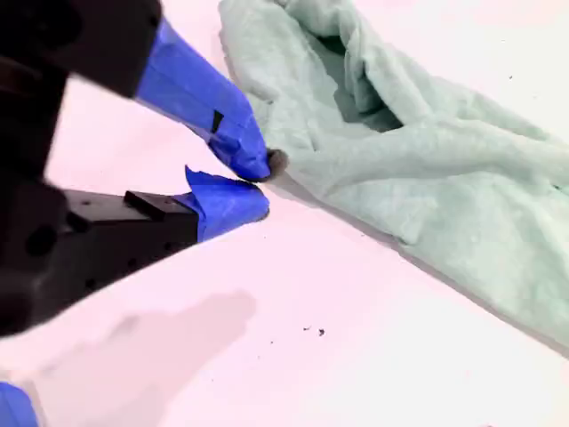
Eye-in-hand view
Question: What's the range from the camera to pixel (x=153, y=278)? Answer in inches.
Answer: 7.4 in

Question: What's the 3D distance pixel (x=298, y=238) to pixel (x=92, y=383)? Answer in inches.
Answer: 4.4 in

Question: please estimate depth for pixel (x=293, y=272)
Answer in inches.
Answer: 7.3 in

